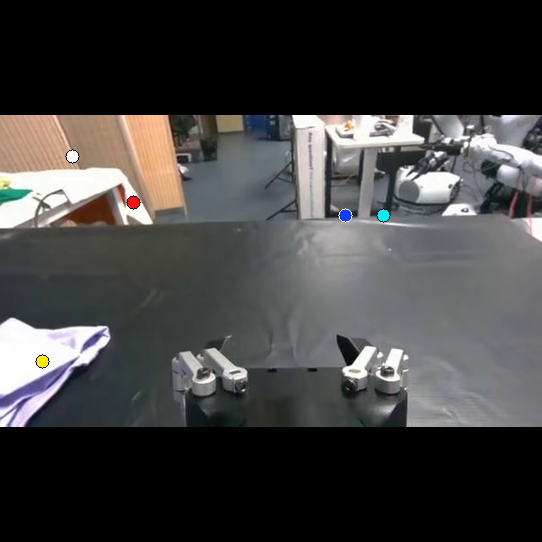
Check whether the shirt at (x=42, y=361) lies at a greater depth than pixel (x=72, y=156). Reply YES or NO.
NO
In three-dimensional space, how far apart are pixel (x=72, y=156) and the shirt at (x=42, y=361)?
7.8 feet
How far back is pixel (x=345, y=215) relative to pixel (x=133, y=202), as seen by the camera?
3.6 feet
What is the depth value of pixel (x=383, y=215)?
7.6 feet
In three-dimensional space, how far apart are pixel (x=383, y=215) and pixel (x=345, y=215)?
1.0 feet
